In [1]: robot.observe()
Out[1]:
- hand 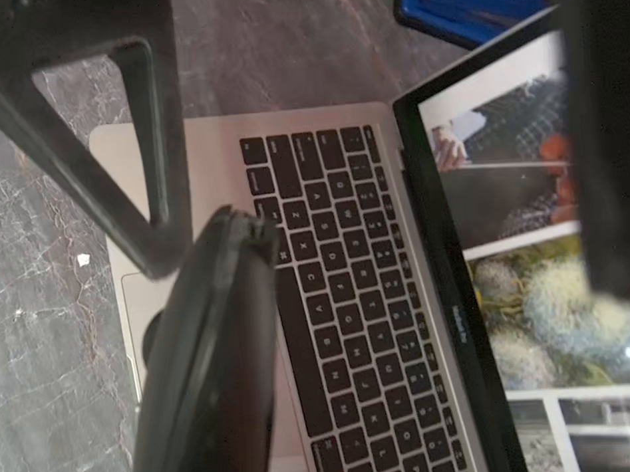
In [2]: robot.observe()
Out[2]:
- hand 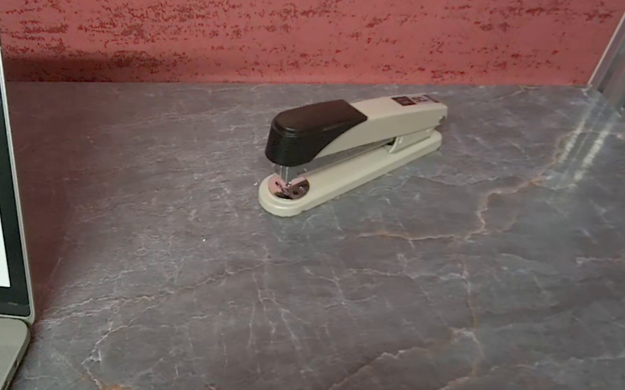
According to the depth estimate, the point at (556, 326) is 10.1 in from the camera.
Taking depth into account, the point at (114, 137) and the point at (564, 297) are 12.9 in apart.
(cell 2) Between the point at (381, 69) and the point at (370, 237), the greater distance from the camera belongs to the point at (381, 69).
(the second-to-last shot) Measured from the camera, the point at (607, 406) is 11.4 in away.
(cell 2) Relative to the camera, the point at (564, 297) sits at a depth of 10.7 in.
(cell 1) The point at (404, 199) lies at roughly 13.3 in from the camera.
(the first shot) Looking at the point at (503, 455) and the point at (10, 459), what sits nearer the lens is the point at (10, 459).
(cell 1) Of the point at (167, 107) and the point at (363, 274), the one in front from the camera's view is the point at (167, 107).
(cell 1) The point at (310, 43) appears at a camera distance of 13.6 in.
